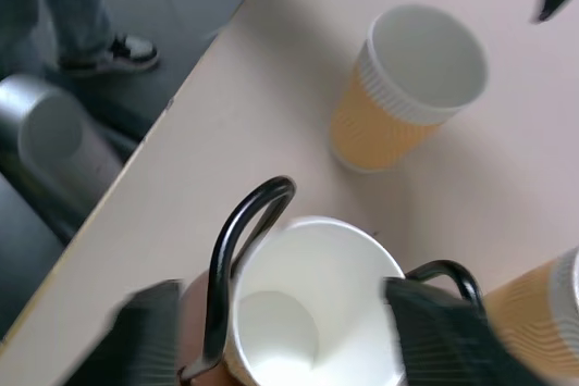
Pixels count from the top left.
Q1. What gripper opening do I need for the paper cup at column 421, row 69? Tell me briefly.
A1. 6.2 centimetres wide.

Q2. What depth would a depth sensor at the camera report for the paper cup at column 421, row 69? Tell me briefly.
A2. That's 25.4 centimetres.

